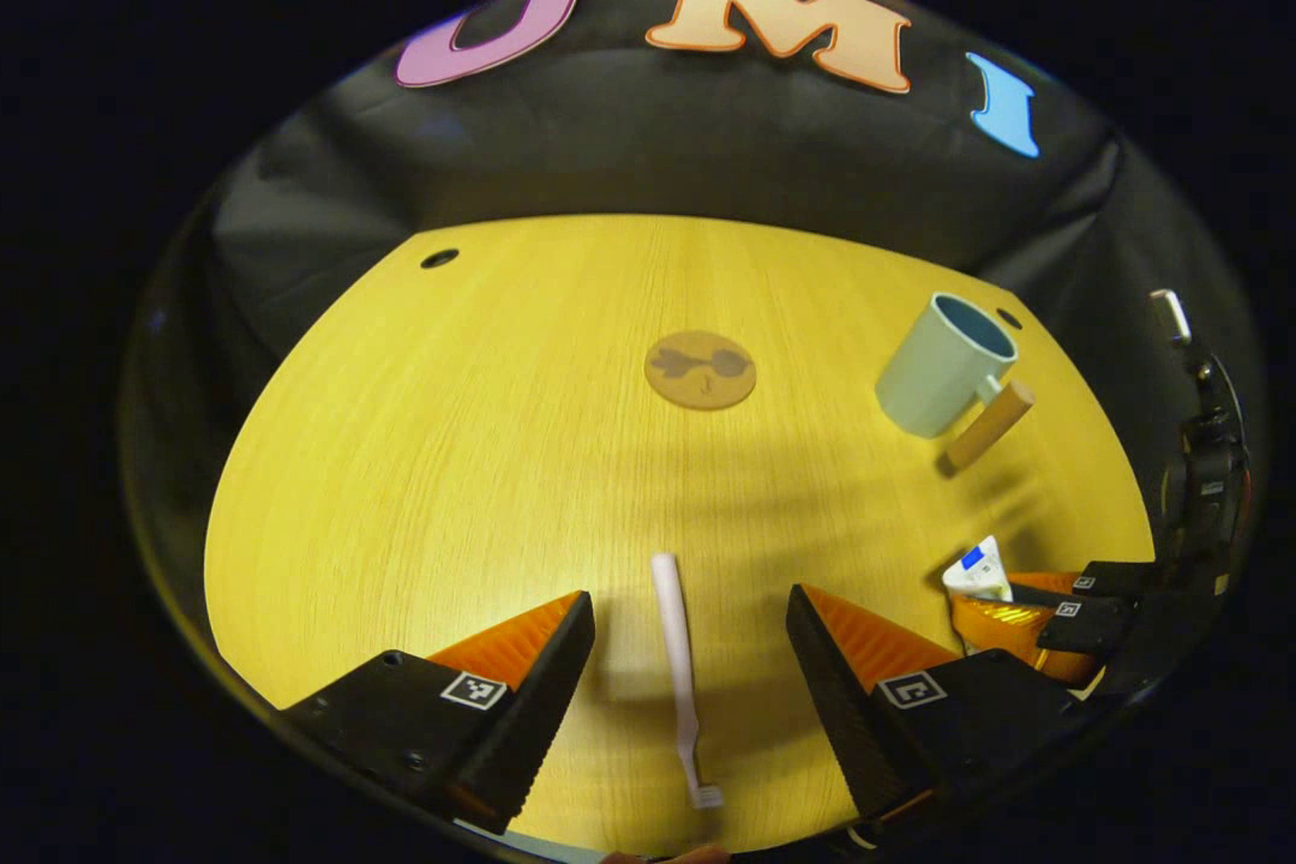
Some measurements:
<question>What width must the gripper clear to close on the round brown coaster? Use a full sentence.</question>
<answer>The true width of the round brown coaster is 82 mm.</answer>
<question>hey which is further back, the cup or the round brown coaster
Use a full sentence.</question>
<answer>In terms of distance to the camera, between the cup and the round brown coaster the larger belongs to the round brown coaster.</answer>
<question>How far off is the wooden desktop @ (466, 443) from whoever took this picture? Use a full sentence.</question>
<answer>The wooden desktop has a depth from the camera of 227 mm.</answer>
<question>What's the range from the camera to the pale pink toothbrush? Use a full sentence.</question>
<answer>The z-distance from the camera to the pale pink toothbrush is 149 mm.</answer>
